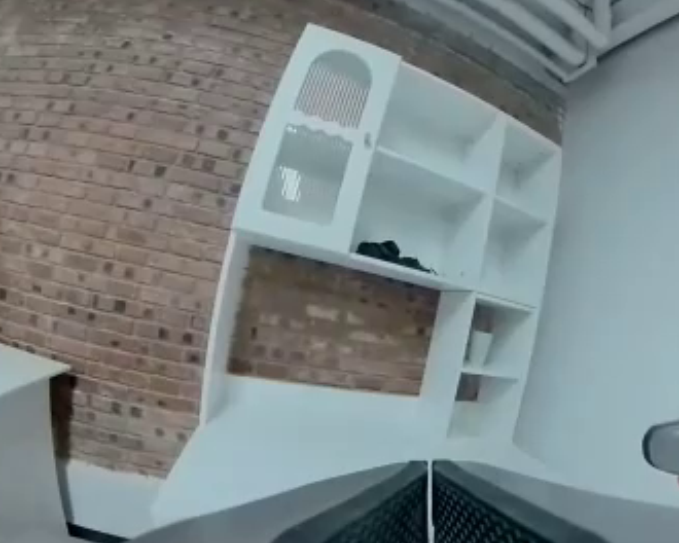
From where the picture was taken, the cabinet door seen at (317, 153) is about eighty-five centimetres away.
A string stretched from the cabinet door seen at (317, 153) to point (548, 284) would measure one hundred twenty-four centimetres.
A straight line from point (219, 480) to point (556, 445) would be one hundred thirty-two centimetres long.
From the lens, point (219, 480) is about fifty-four centimetres away.
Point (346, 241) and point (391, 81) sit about fifty-two centimetres from each other.
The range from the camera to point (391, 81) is eighty-eight centimetres.
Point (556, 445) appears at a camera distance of one hundred centimetres.
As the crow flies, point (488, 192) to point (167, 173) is one hundred ten centimetres.
